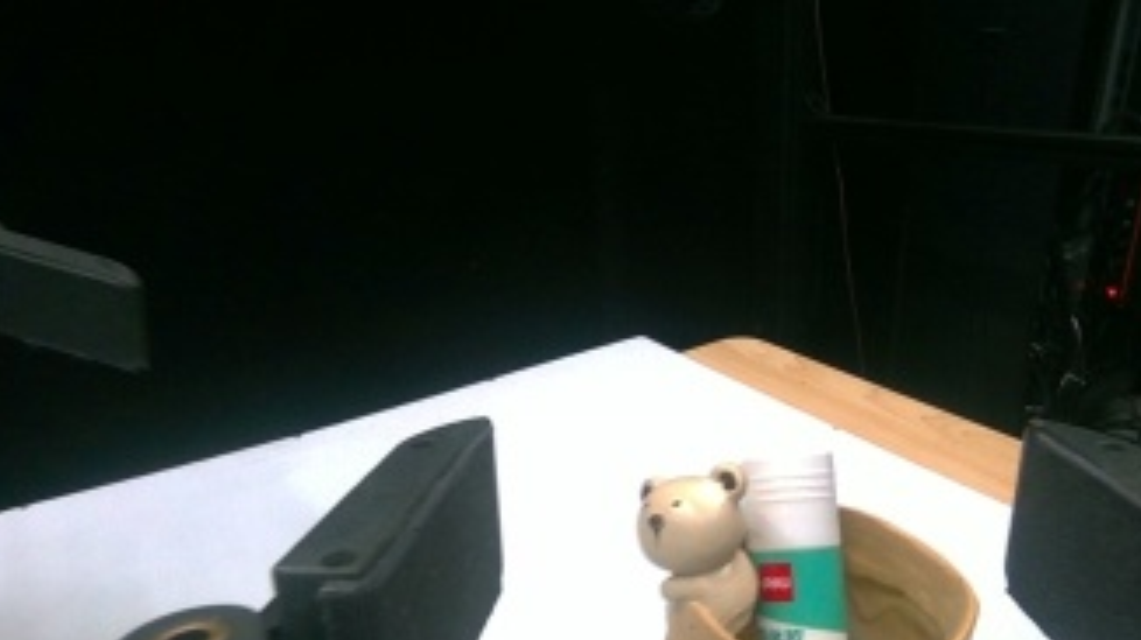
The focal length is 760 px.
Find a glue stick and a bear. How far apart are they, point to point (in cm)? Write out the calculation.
Glue stick: at (792, 543), depth ≈ 20.0 cm
Bear: at (691, 522), depth ≈ 18.3 cm
Offset across the image ≈ 2.8 cm
Depth offset = 20.0 - 18.3 = 1.7 cm
Straight-line distance = sqrt(offset across the image^2 + depth offset^2) = sqrt(2.8^2 + 1.7^2) = 3.3 cm
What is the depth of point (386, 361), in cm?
112.1
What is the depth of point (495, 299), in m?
1.20
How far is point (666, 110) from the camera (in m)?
1.28
